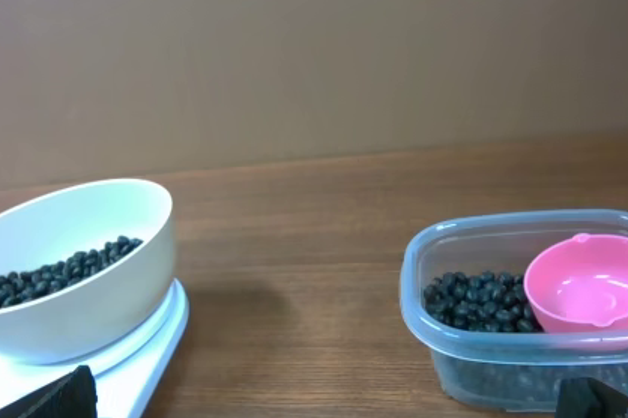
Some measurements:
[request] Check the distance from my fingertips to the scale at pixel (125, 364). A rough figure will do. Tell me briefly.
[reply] From the fingertips, the distance to the scale at pixel (125, 364) comes to 28 cm.
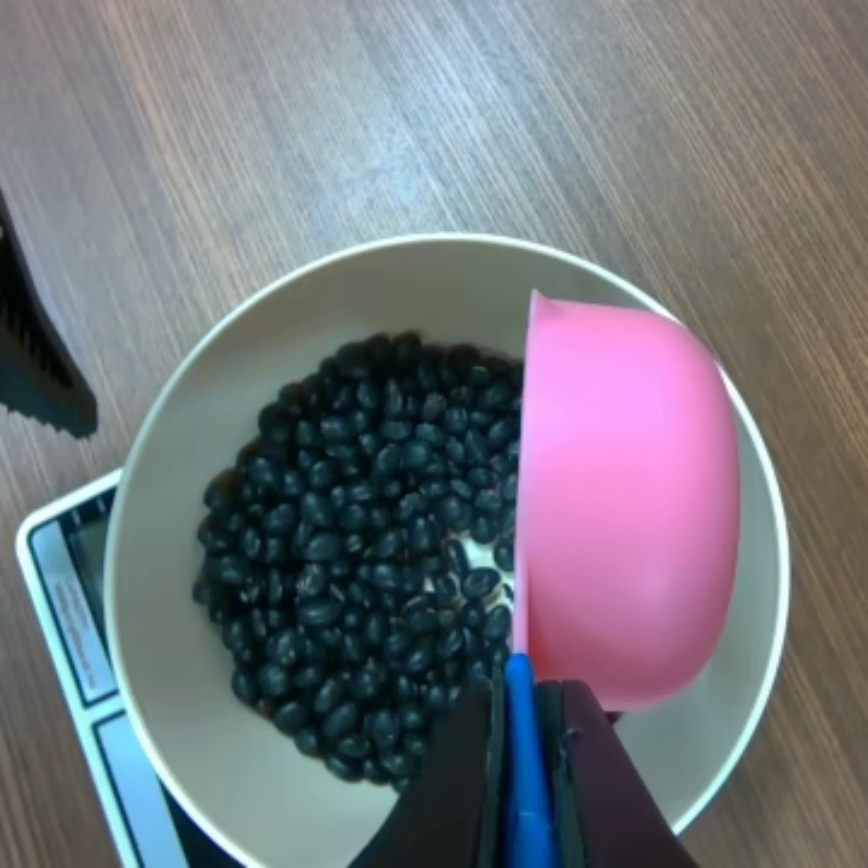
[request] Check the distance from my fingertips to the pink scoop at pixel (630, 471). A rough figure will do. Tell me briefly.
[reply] From the fingertips, the distance to the pink scoop at pixel (630, 471) comes to 4 cm.
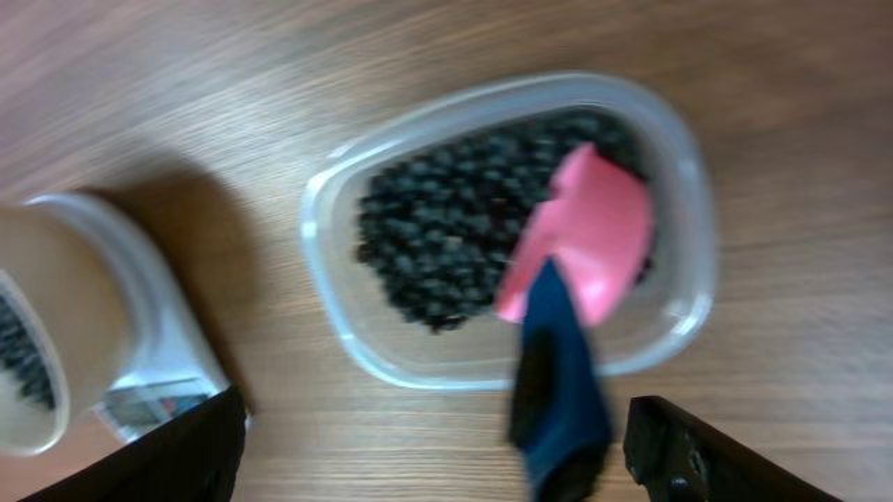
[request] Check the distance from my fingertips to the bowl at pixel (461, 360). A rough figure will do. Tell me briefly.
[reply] From the fingertips, the distance to the bowl at pixel (461, 360) comes to 20 cm.
